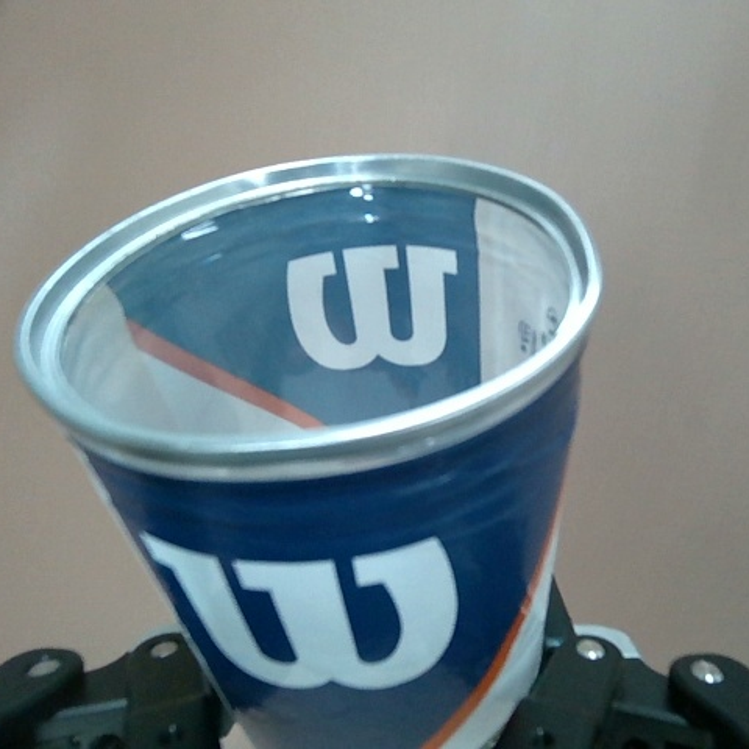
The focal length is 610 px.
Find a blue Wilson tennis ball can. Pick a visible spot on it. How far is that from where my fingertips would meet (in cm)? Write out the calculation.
Where the fingertips would meet: pixel (397, 609), depth ~ 16.4 cm
Blue Wilson tennis ball can: pixel (308, 367), depth ~ 14.4 cm
Forward = object depth - fingertip depth = 14.4 - 16.4 = -2.0 cm
Right of the fingertips ~ -2.0 cm
Down from the fingertips ~ -6.5 cm
Distance = sqrt(forward**2 + right**2 + down**2) = sqrt((-2.0)**2 + (-2.0)**2 + (-6.5)**2) = 7.1 cm
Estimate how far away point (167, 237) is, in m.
0.119
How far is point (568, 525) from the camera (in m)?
0.280
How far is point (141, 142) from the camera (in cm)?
32.5
